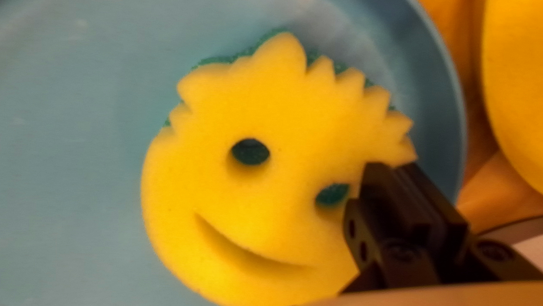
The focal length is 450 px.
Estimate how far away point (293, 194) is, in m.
0.156
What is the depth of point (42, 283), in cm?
22.5
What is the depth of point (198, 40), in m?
0.170
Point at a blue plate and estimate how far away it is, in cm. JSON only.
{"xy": [22, 97], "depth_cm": 17.2}
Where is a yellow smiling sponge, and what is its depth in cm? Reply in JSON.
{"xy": [335, 129], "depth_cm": 14.6}
